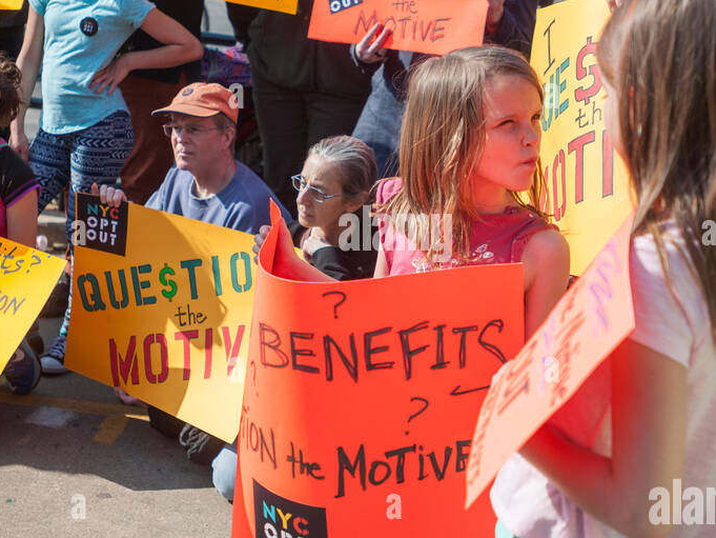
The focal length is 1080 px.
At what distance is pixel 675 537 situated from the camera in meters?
1.60

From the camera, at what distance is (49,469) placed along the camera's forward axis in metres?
3.91

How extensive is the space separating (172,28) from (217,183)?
1.11 metres

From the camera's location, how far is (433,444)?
2212 mm

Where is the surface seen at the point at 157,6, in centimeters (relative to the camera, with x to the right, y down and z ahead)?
(-93, -121, 504)

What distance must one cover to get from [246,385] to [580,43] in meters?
1.55

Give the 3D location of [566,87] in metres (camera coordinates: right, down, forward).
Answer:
(0.62, -0.54, 3.20)

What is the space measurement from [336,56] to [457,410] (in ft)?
9.17

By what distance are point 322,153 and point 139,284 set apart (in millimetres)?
900

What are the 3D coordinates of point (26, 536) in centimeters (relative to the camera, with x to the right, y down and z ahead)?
(-105, 85, 346)

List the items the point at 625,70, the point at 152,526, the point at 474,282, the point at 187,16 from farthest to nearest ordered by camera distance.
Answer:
the point at 187,16 → the point at 152,526 → the point at 474,282 → the point at 625,70

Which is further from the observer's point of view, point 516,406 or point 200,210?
point 200,210

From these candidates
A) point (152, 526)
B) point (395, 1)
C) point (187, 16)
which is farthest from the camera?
point (187, 16)

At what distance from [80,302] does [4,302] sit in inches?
11.8

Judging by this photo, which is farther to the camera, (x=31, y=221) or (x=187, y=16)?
(x=187, y=16)

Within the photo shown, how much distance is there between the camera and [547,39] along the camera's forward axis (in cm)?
335

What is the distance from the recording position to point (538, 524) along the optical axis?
1665 millimetres

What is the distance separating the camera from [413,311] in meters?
2.13

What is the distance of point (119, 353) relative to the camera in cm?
415

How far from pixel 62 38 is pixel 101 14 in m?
0.21

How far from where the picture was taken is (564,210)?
305 centimetres

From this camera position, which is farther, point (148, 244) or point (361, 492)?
point (148, 244)

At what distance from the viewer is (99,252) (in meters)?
4.17
